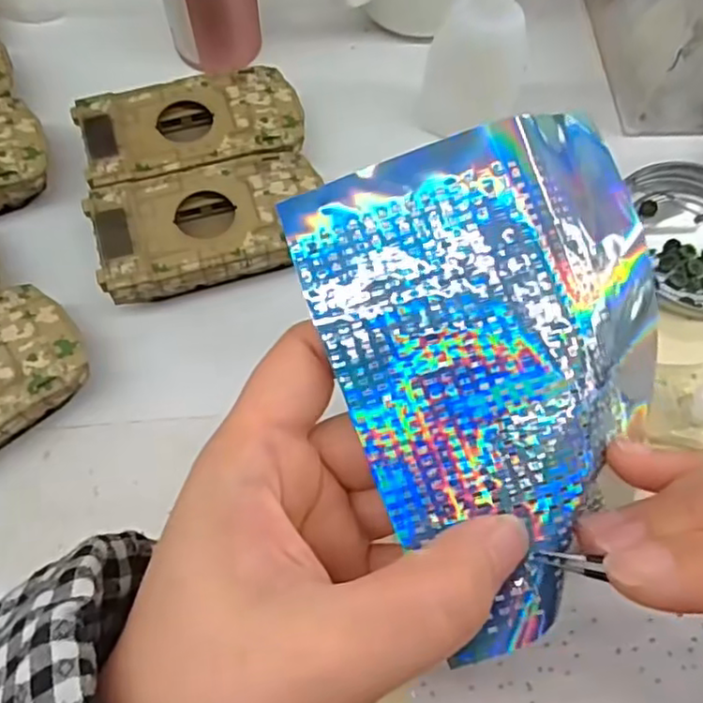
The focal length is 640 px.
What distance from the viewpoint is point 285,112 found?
0.29 metres

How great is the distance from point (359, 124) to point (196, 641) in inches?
10.00

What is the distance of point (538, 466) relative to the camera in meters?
0.16

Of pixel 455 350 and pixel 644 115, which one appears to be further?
pixel 644 115

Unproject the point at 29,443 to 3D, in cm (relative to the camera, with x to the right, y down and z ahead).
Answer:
(-12.6, 3.6, 24.9)

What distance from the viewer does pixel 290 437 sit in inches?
6.22

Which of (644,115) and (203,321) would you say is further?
(644,115)

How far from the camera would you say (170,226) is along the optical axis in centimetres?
26.2

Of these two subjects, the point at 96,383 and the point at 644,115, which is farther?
the point at 644,115

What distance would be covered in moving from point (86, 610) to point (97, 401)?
12.8cm

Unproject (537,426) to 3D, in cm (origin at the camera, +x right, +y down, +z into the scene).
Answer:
(4.6, 1.9, 15.8)

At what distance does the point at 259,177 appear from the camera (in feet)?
0.90

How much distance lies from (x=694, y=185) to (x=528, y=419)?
0.22m

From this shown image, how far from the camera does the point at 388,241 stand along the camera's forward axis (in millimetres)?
166

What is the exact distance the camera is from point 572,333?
16.3 centimetres

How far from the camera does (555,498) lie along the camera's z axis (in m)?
0.15

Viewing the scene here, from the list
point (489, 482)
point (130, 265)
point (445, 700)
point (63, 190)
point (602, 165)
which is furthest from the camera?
point (63, 190)

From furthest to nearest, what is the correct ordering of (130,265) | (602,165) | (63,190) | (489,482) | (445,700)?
(63,190) → (130,265) → (445,700) → (602,165) → (489,482)

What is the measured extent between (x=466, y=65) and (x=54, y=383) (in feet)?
0.70

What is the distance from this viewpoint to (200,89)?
0.29 m

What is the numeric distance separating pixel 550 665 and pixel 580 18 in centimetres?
32.7

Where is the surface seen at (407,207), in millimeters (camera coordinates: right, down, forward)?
(15, -37, 167)

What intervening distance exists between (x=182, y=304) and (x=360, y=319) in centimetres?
13.3
